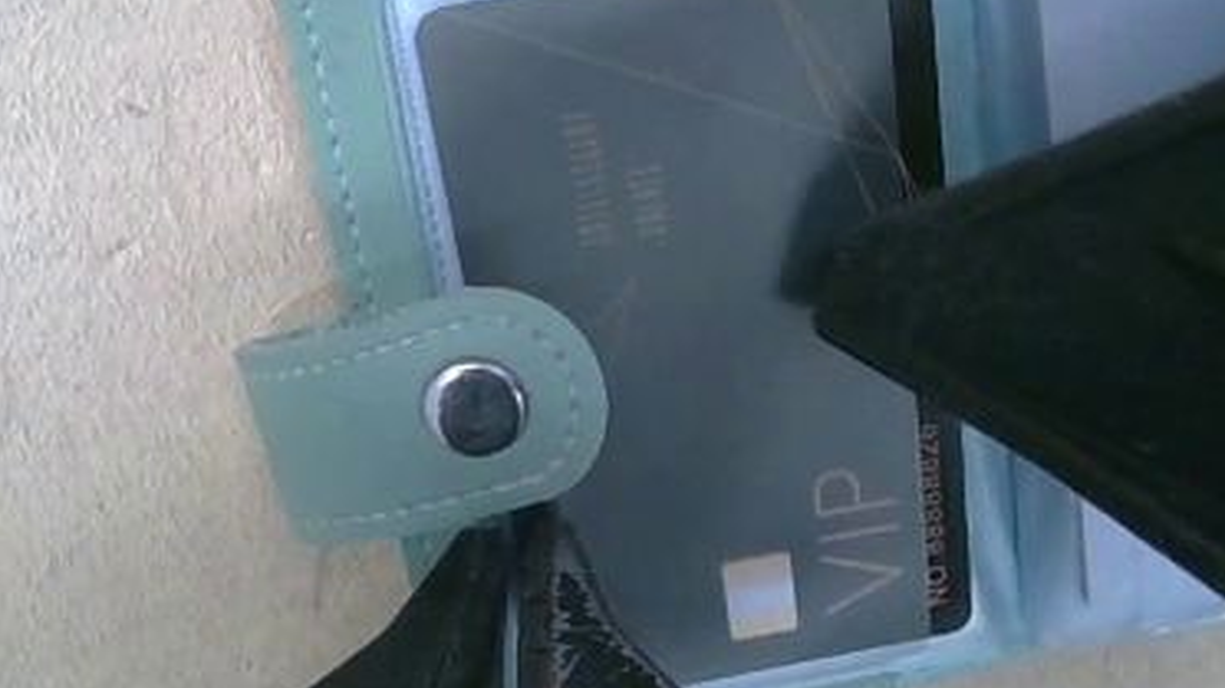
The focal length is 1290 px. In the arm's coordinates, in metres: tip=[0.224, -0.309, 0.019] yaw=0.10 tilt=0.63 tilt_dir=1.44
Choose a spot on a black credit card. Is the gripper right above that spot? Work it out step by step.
Black credit card: at (670, 139)
Going straight down, the gripper lands at: (508, 534)
Error right in the image ≈ 0.018 m
Error up in the image ≈ 0.047 m
Image right, in the arm's axes = (cos(yaw), sin(yaw)) = (cos(0.10), sin(0.10)) = (0.995, 0.100)
Image up, in the arm's axes = (-sin(yaw), cos(yaw)) = (-0.100, 0.995)
Move = error right × image right + error up × image up = 0.018 × (0.995, 0.100) + 0.047 × (-0.100, 0.995) = (0.013, 0.049) m
Target = tip + move = (0.224, -0.309) + (0.013, 0.049) = (0.237, -0.260) m
Length of the move = √(0.013² + 0.049²) = 0.051 m
Lined up (within 0.02 m)? 0.051 ≥ 0.02, so no
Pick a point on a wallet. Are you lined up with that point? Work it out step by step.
Wallet: at (610, 116)
Going straight down, the gripper lands at: (508, 534)
Error right in the image ≈ 0.011 m
Error up in the image ≈ 0.050 m
Image right, in the arm's axes = (cos(yaw), sin(yaw)) = (cos(0.10), sin(0.10)) = (0.995, 0.100)
Image up, in the arm's axes = (-sin(yaw), cos(yaw)) = (-0.100, 0.995)
Move = error right × image right + error up × image up = 0.011 × (0.995, 0.100) + 0.050 × (-0.100, 0.995) = (0.006, 0.051) m
Target = tip + move = (0.224, -0.309) + (0.006, 0.051) = (0.230, -0.258) m
Length of the move = √(0.006² + 0.051²) = 0.051 m
Lined up (within 0.02 m)? 0.051 ≥ 0.02, so no
